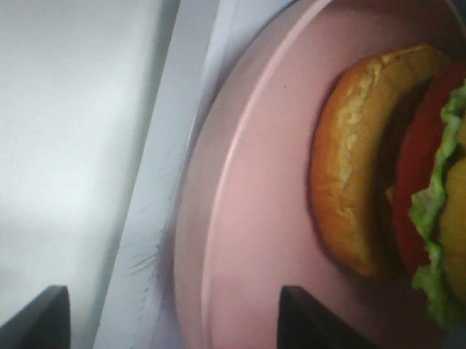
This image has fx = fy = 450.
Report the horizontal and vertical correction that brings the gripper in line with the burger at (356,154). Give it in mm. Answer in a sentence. Jog 80 millimetres to the right and 20 millimetres up.
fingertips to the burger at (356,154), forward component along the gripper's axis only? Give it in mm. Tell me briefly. Roughly 89 millimetres.
